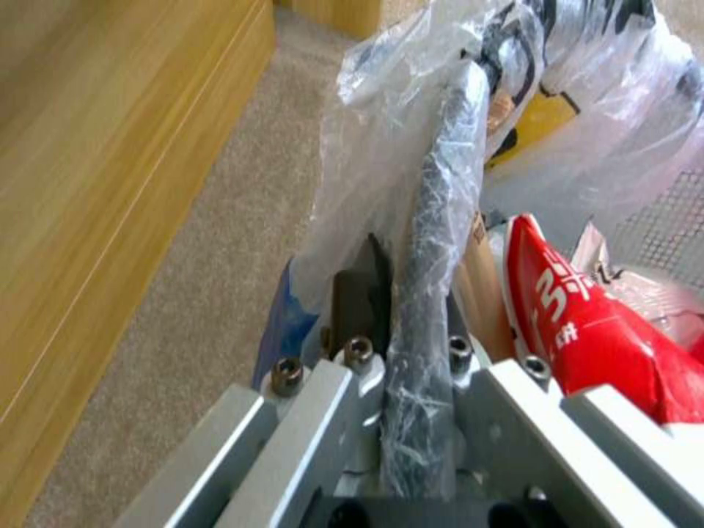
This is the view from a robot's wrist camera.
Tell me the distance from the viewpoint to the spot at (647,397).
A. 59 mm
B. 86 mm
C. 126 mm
B. 86 mm
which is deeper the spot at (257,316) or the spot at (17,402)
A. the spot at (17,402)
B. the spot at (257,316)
B. the spot at (257,316)
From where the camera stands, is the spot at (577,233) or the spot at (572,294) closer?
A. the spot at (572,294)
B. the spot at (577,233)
A. the spot at (572,294)
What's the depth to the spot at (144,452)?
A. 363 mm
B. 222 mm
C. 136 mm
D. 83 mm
A. 363 mm
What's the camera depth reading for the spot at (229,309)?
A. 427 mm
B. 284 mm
A. 427 mm
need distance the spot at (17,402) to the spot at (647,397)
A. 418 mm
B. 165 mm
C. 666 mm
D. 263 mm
A. 418 mm
